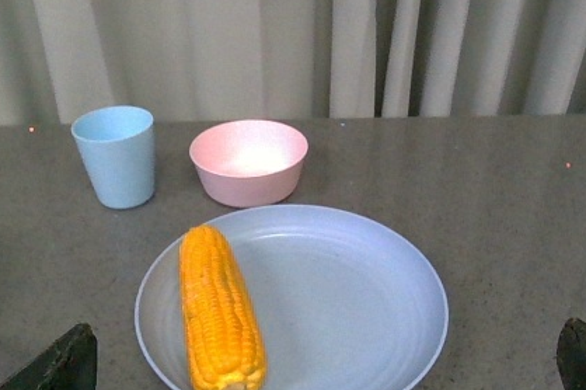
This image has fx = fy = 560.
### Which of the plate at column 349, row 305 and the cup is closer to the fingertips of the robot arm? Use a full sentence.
Comparing the plate with the cup, the fingertips are nearer to the plate.

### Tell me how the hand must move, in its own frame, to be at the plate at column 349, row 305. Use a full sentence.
In the tool frame, the offset from the fingertips to the plate at column 349, row 305 is 44 mm right, 204 mm down and 255 mm forward.

